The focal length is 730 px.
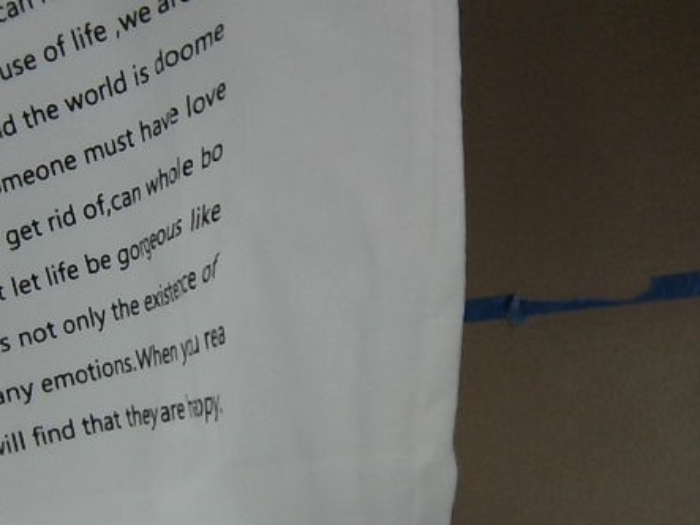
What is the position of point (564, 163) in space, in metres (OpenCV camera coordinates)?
(0.081, -0.037, 0.282)

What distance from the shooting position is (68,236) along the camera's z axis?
0.876ft

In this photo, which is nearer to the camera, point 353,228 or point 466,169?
point 353,228

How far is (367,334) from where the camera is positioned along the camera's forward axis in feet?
0.68

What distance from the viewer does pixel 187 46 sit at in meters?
0.25

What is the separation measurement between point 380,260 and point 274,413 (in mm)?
57

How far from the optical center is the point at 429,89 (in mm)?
218

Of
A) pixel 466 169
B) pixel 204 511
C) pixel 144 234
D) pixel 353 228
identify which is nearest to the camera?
pixel 353 228

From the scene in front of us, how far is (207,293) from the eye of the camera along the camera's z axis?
0.24 metres

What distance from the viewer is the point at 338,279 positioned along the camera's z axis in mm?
214

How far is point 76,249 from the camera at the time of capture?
26.6 centimetres

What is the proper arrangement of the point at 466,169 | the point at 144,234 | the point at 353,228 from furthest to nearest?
the point at 466,169 > the point at 144,234 > the point at 353,228

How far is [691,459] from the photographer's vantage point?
0.964 ft

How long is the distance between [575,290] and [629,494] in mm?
89

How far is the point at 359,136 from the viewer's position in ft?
0.73

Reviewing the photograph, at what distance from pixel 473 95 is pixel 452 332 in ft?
0.38

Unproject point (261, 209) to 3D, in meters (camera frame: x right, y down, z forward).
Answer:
(-0.028, -0.017, 0.231)

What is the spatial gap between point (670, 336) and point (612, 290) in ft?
0.09

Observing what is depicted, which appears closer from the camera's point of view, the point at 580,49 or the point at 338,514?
the point at 338,514

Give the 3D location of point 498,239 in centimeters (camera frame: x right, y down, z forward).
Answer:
(5.9, -0.9, 29.3)

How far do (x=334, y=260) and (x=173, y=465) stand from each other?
0.323 ft

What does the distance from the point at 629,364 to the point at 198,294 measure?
0.17 metres

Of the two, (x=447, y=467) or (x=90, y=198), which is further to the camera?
(x=90, y=198)
